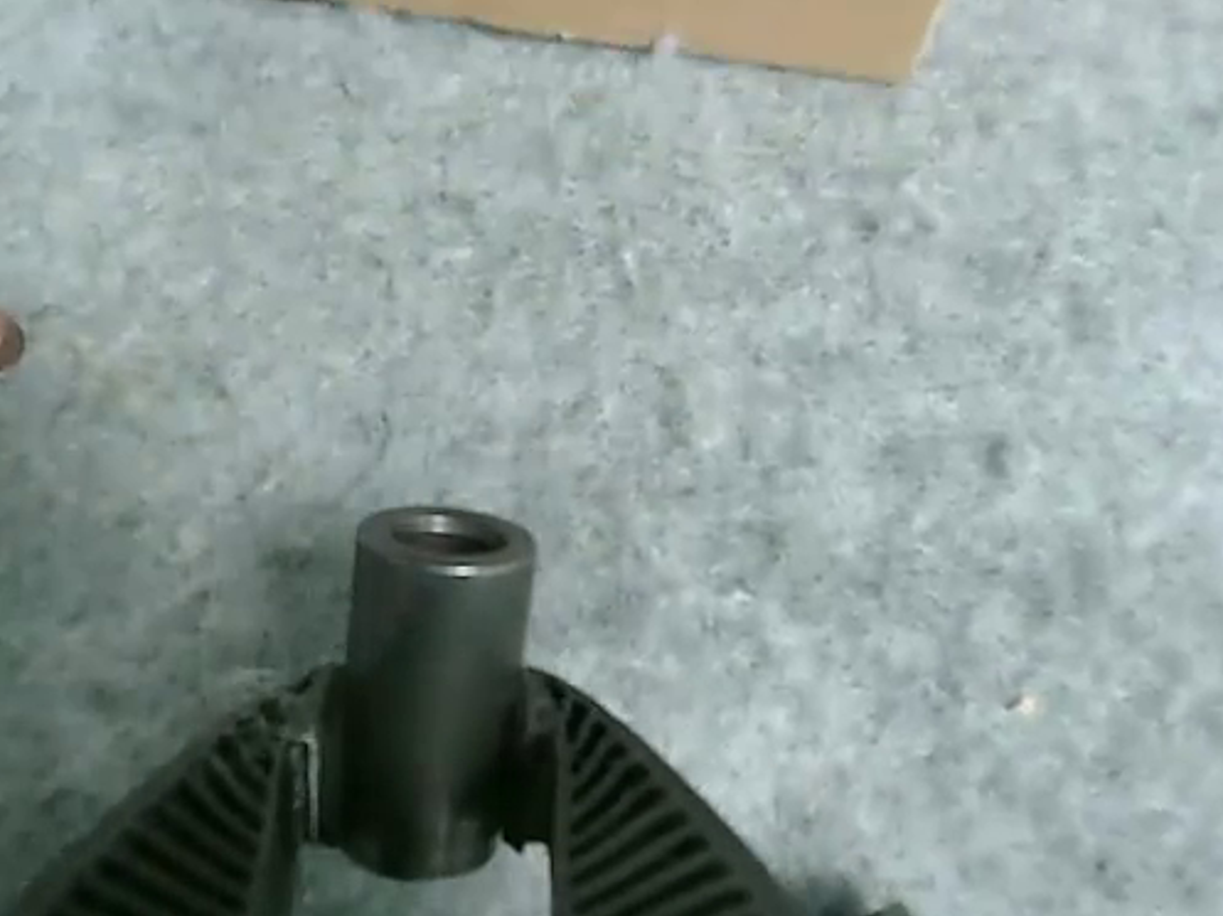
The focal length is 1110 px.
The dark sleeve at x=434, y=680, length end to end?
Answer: 1.5 inches
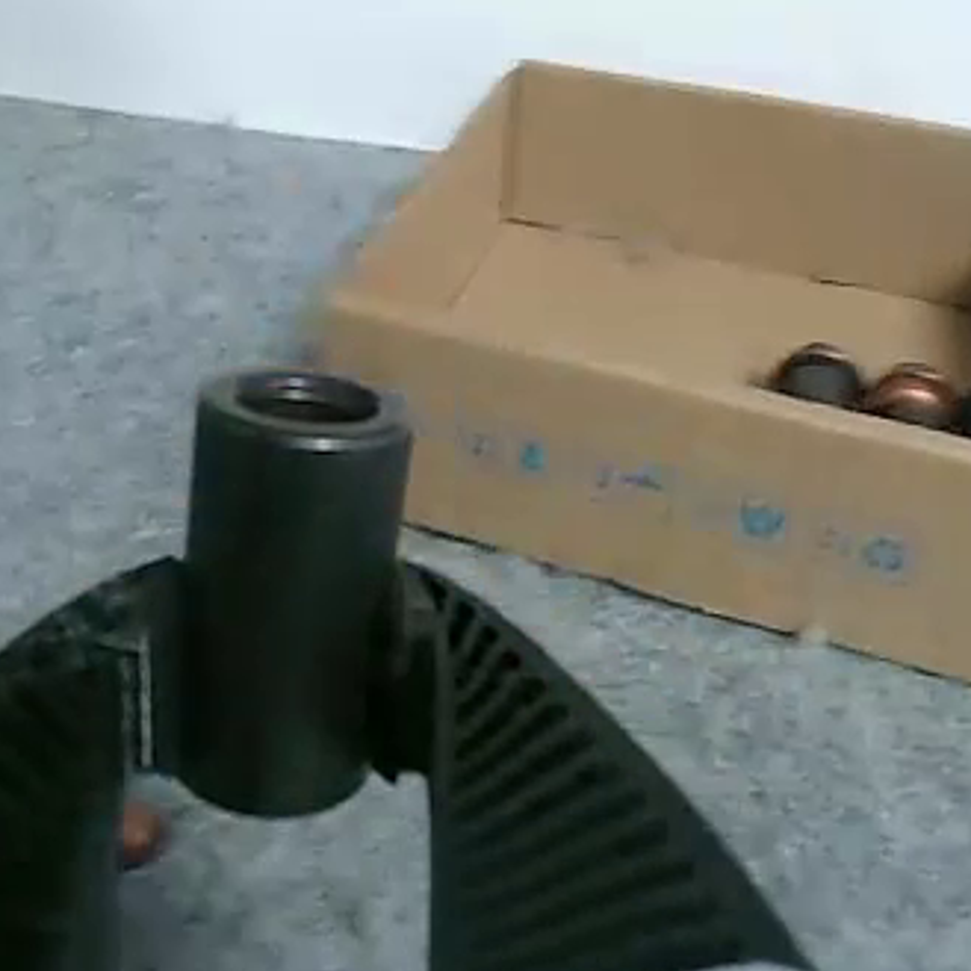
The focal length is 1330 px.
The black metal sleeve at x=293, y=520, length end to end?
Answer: 1.5 inches
